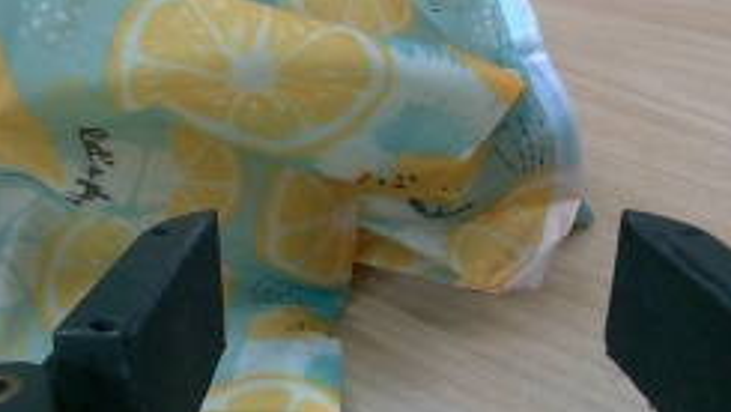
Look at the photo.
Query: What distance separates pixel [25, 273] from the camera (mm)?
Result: 179 millimeters
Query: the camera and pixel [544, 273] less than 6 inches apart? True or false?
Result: false
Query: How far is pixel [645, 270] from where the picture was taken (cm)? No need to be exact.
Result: 9 centimeters
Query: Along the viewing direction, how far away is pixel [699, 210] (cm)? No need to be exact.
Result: 21 centimeters
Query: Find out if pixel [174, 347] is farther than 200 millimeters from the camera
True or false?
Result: false
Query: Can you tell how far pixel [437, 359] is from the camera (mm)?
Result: 184 millimeters
